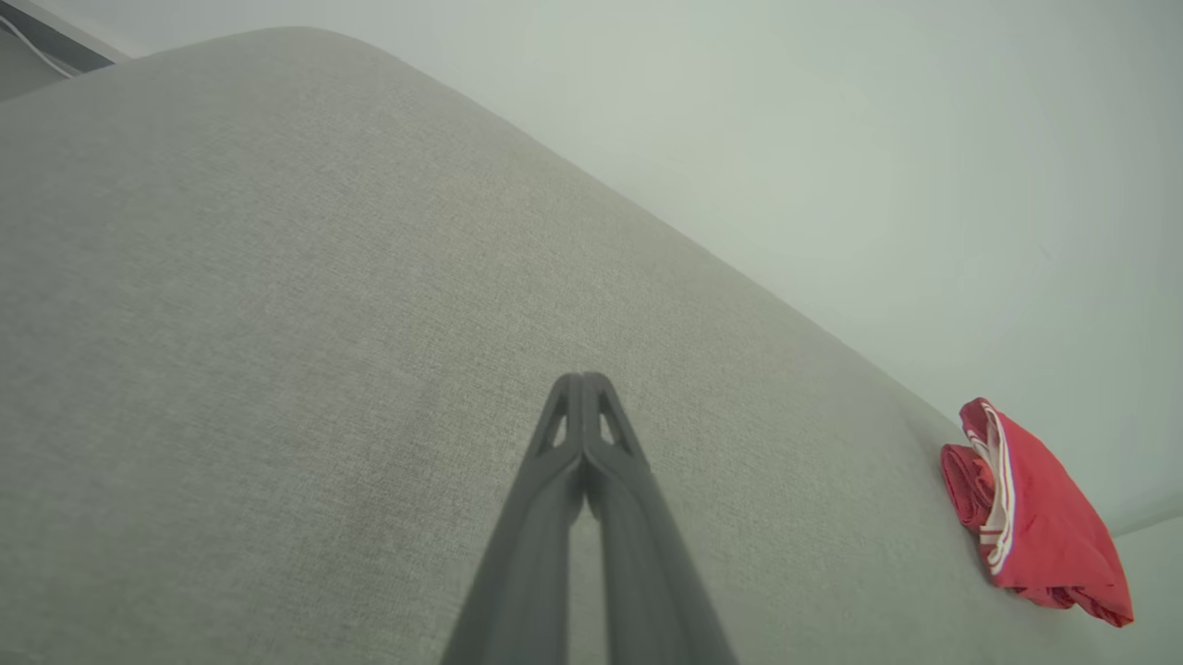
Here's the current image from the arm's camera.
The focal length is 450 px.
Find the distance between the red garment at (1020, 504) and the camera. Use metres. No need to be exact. 0.41 metres
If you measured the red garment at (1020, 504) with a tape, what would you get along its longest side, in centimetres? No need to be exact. 22 centimetres
